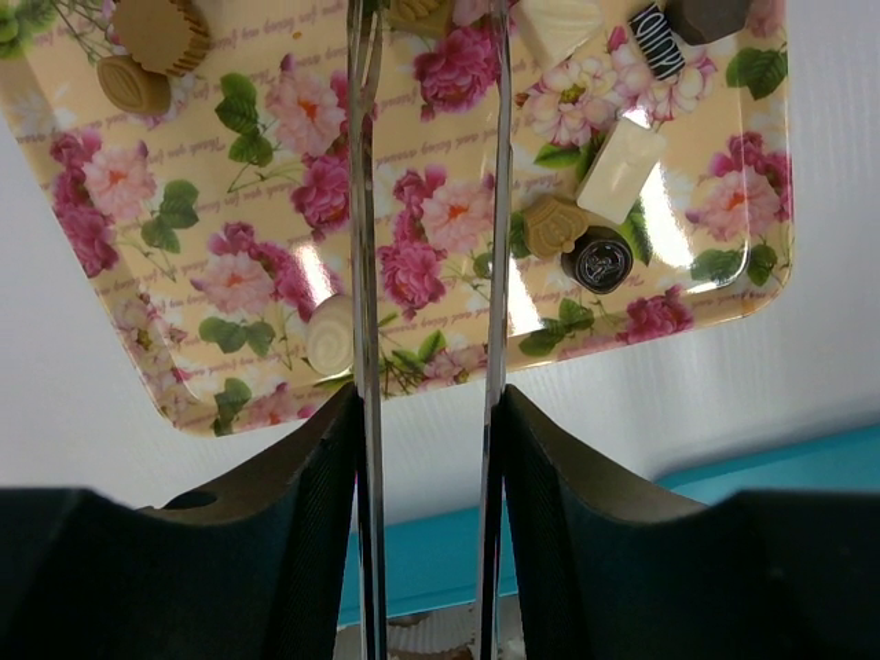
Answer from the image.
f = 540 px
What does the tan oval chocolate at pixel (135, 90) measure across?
1.8cm
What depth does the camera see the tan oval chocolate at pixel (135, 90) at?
20.5cm
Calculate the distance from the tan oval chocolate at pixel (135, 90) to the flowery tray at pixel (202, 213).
5.3cm
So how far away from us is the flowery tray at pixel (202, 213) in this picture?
23.7cm
